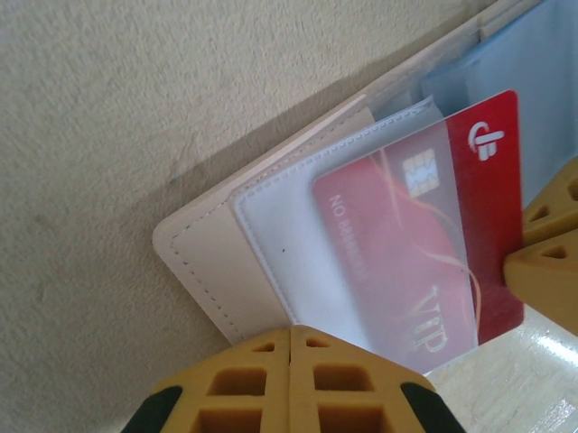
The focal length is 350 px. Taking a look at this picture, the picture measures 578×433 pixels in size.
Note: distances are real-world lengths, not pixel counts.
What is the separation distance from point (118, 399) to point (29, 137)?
0.202 ft

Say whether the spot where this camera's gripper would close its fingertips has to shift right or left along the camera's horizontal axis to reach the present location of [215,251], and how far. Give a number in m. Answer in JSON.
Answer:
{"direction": "left", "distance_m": 0.017}

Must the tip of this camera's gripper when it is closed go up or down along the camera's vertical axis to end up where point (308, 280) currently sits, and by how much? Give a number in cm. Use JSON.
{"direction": "up", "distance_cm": 1.7}

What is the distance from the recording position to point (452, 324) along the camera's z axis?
11.3 cm

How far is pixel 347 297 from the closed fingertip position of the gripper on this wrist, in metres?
0.020

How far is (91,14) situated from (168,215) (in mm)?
39

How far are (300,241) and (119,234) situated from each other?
0.040 meters

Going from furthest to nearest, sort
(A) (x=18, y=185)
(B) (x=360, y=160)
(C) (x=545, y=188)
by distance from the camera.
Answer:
(C) (x=545, y=188), (B) (x=360, y=160), (A) (x=18, y=185)

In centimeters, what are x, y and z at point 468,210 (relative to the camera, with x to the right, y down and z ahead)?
(5.0, -0.1, 9.5)

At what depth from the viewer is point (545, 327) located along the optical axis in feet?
0.603

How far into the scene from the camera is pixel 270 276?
0.087 m

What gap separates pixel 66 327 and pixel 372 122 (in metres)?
0.083

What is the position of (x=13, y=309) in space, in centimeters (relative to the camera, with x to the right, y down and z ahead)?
(-5.2, 1.8, 6.7)

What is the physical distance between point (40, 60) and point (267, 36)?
0.042m

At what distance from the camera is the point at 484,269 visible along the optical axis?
10.6 centimetres

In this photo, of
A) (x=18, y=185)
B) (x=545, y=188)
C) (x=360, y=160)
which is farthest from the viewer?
(x=545, y=188)

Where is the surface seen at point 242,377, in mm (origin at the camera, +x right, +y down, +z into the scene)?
(-9, 34, 73)

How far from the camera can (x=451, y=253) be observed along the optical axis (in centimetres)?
10.0

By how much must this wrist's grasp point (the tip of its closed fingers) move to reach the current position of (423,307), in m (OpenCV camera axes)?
(0.041, -0.006, 0.012)

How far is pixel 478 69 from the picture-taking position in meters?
0.098

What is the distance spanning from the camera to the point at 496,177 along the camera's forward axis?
3.60 inches

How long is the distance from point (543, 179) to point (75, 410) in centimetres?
16.3

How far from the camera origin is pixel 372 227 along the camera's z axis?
3.54 inches

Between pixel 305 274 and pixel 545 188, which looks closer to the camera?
pixel 305 274

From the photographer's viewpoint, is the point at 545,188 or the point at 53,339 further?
the point at 545,188

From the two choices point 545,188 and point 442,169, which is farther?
point 545,188

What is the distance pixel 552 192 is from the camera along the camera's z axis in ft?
0.356
